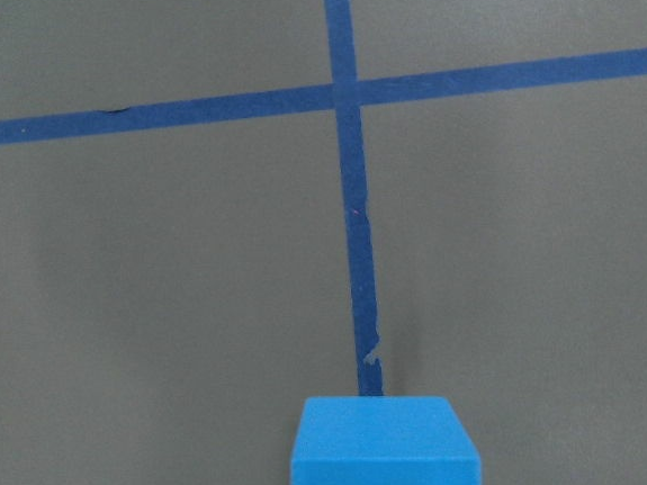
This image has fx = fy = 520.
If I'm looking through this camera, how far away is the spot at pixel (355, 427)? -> Approximately 15 cm.
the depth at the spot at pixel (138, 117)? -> The spot at pixel (138, 117) sits about 22 cm away.
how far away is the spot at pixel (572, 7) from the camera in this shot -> Looks like 20 cm.
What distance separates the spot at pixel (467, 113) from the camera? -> Roughly 20 cm from the viewpoint.
